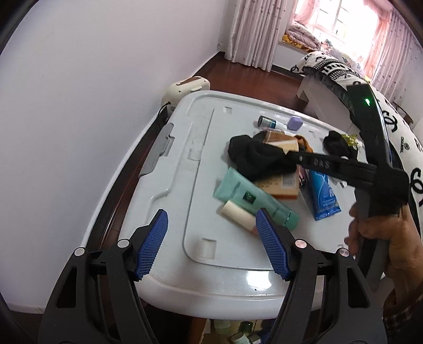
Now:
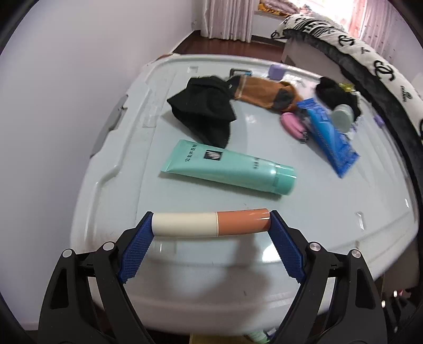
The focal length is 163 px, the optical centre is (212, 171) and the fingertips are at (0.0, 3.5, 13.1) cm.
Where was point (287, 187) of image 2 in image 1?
[293, 226]
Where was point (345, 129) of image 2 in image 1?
[335, 183]
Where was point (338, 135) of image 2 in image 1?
[328, 188]
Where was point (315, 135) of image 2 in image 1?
[309, 183]
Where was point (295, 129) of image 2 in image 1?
[298, 175]
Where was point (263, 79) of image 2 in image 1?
[284, 133]
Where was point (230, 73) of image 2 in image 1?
[258, 120]
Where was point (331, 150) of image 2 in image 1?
[316, 198]
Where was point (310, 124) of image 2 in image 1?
[308, 174]
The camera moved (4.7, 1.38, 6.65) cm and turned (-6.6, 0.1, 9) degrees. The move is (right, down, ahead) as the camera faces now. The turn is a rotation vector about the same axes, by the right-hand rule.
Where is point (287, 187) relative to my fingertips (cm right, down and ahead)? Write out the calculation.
In image 1: (293, 226)
Lens distortion: too large to triangulate
Depth ≈ 13.7 cm
Right of the camera ≈ 6.8 cm
Down from the camera ≈ 1.4 cm
Offset = (right, down, depth) - fingertips = (6.8, 1.4, 13.7) - (0.0, 3.5, 13.1) = (6.8, -2.1, 0.6) cm
Between the fingers? no
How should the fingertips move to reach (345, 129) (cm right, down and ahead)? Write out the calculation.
In image 1: (335, 183)
Lens distortion: too large to triangulate
Depth ≈ 19.9 cm
Right of the camera ≈ 22.4 cm
Down from the camera ≈ -7.2 cm
Offset = (right, down, depth) - fingertips = (22.4, -7.2, 19.9) - (0.0, 3.5, 13.1) = (22.4, -10.7, 6.8) cm
Between the fingers? no
